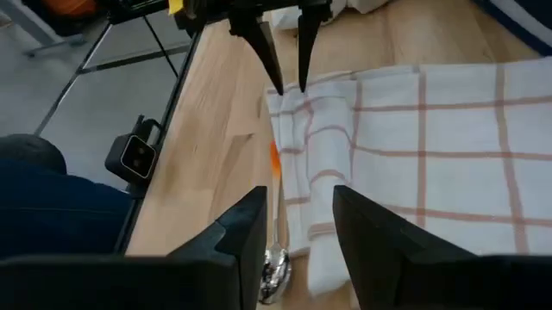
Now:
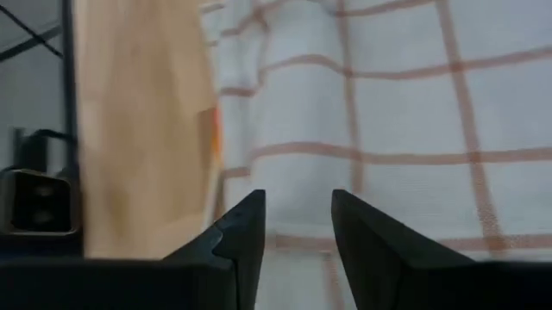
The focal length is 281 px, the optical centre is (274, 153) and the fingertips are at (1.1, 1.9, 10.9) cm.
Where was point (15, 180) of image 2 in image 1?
[131, 140]
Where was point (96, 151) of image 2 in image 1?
[172, 141]
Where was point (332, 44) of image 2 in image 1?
[349, 126]
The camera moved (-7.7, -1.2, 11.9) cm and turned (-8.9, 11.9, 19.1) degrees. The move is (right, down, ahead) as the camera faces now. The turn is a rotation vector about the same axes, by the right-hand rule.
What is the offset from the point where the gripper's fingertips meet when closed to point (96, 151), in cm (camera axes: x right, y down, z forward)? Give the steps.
Match in image 1: (172, 141)
Lens distortion: small, but the shift is too small to rely on once the turn is undone
Depth ≈ 23.0 cm
Right of the camera = (x − centre x) × depth ÷ focal length = (96 − 274) × 23.0 ÷ 281 = -14.6 cm
Down from the camera = (y − centre y) × depth ÷ focal length = (151 − 153) × 23.0 ÷ 281 = -0.2 cm
Offset = (right, down, depth) − fingertips = (-14.6, -0.2, 23.0) − (1.1, 1.9, 10.9) = (-15.7, -2.1, 12.1) cm
Between the fingers? no
